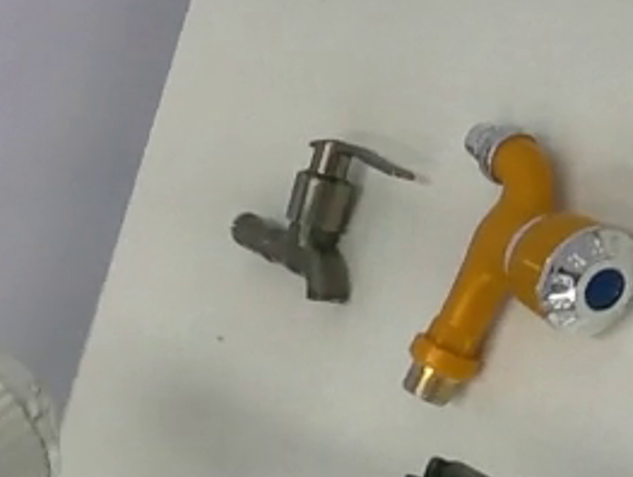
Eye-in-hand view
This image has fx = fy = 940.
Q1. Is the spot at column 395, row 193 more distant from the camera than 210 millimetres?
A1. Yes

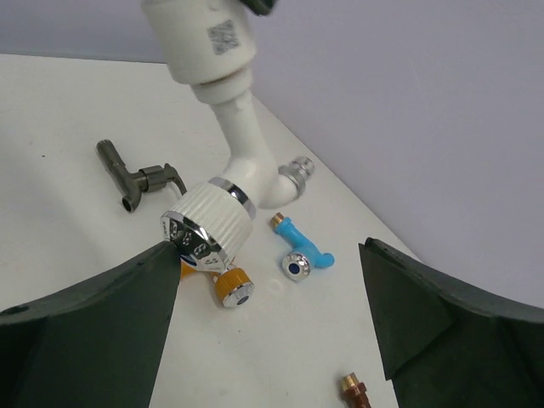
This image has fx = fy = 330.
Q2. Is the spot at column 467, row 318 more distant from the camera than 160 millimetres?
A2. No

